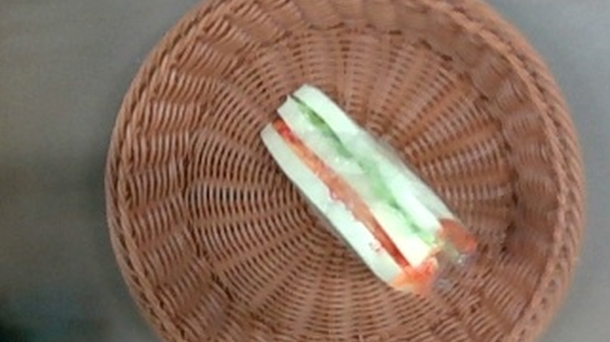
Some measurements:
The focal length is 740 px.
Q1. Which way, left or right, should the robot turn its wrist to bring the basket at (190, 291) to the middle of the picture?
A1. Left.

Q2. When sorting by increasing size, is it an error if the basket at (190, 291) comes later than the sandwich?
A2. No.

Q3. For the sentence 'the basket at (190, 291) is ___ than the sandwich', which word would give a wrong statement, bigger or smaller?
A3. Smaller.

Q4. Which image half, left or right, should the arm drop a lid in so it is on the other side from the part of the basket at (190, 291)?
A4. Right.

